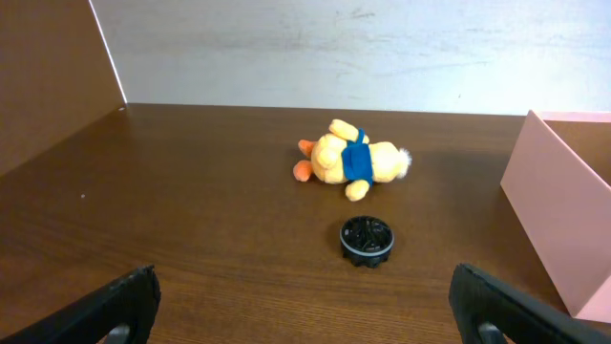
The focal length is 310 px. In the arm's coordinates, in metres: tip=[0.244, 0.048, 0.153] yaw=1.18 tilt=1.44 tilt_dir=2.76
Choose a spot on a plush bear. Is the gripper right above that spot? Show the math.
Plush bear: at (351, 161)
Spot straight below the gripper: below the picture
Offset right in the picture ≈ 0.050 m
Offset up in the picture ≈ 0.259 m
Picture right, in the arm's axes = (cos(yaw), sin(yaw)) = (cos(1.18), sin(1.18)) = (0.381, 0.925)
Picture up, in the arm's axes = (-sin(yaw), cos(yaw)) = (-0.925, 0.381)
Move = offset right × picture right + offset up × picture up = 0.050 × (0.381, 0.925) + 0.259 × (-0.925, 0.381) = (-0.221, 0.145) m
Target = tip + move = (0.244, 0.048) + (-0.221, 0.145) = (0.023, 0.193) m
Length of the move = √((-0.221)² + 0.145²) = 0.264 m
Lined up (within 0.02 m)? 0.264 ≥ 0.02, so no
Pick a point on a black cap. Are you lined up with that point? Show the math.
Black cap: at (367, 240)
Spot straight below the gripper: below the picture
Offset right in the picture ≈ 0.054 m
Offset up in the picture ≈ 0.154 m
Picture right, in the arm's axes = (cos(yaw), sin(yaw)) = (cos(1.18), sin(1.18)) = (0.381, 0.925)
Picture up, in the arm's axes = (-sin(yaw), cos(yaw)) = (-0.925, 0.381)
Move = offset right × picture right + offset up × picture up = 0.054 × (0.381, 0.925) + 0.154 × (-0.925, 0.381) = (-0.122, 0.109) m
Target = tip + move = (0.244, 0.048) + (-0.122, 0.109) = (0.122, 0.157) m
Length of the move = √((-0.122)² + 0.109²) = 0.164 m
Lined up (within 0.02 m)? 0.164 ≥ 0.02, so no
